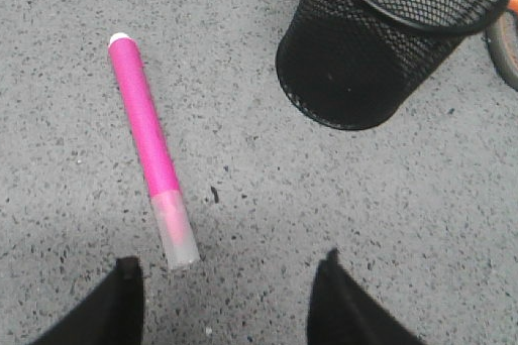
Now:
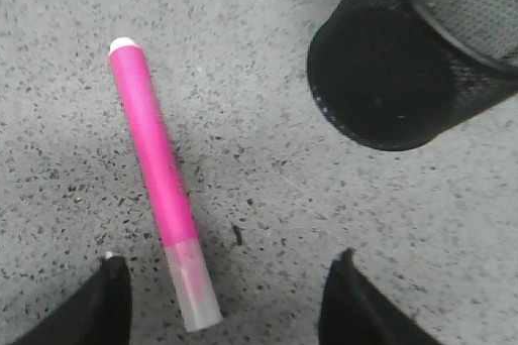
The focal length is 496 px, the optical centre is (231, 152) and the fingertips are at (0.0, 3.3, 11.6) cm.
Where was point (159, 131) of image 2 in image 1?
[150, 107]
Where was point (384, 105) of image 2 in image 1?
[335, 80]
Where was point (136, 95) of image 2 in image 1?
[130, 78]
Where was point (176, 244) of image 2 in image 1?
[161, 194]
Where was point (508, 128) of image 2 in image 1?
[451, 115]
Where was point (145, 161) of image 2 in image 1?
[137, 132]
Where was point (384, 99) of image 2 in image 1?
[336, 76]
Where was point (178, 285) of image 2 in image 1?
[162, 230]
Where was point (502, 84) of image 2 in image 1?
[430, 42]
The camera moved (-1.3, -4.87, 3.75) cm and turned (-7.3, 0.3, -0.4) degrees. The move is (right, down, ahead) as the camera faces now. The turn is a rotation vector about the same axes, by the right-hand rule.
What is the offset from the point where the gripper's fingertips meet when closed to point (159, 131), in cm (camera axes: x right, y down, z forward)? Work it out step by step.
Match in image 1: (150, 107)
Lens distortion: small
With the camera's turn undone = (150, 107) rotated by (7.3, -0.3, 0.4) degrees = (146, 42)
Parallax in y = 42 - 131 = -89 px
Pixels from centre = 42 - 152 = -110 px
Depth = (focal length * move down - pixels from centre * move ahead) / parallax = (496 * (-4.87) - (-110) * 3.75) / (-89) = (-2415.52 - (-412.5)) / (-89) = -2003.02 / (-89) = 22.5 cm
Right of the camera = (x - centre x) * depth / focal length = (159 - 231) * 22.5 / 496 = -3.3 cm
Down from the camera = (y - centre y) * depth / focal length = (131 - 152) * 22.5 / 496 = -1.0 cm
Offset = (right, down, depth) - fingertips = (-3.3, -1.0, 22.5) - (0.0, 3.3, 11.6) = (-3.3, -4.3, 10.9) cm
If I closed now, would that point be between the fingertips? no
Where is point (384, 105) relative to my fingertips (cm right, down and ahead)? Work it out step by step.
Match in image 1: (335, 80)
Lens distortion: small
With the camera's turn undone = (335, 80) rotated by (7.3, -0.3, 0.4) degrees = (336, 15)
Parallax in y = 15 - 105 = -90 px
Pixels from centre = 15 - 152 = -137 px
Depth = (focal length * move down - pixels from centre * move ahead) / parallax = (496 * (-4.87) - (-137) * 3.75) / (-90) = (-2415.52 - (-513.75)) / (-90) = -1901.77 / (-90) = 21.1 cm
Right of the camera = (x - centre x) * depth / focal length = (384 - 231) * 21.1 / 496 = 6.5 cm
Down from the camera = (y - centre y) * depth / focal length = (105 - 152) * 21.1 / 496 = -2.0 cm
Offset = (right, down, depth) - fingertips = (6.5, -2.0, 21.1) - (0.0, 3.3, 11.6) = (6.5, -5.3, 9.5) cm
If I closed now, would that point be between the fingertips? no
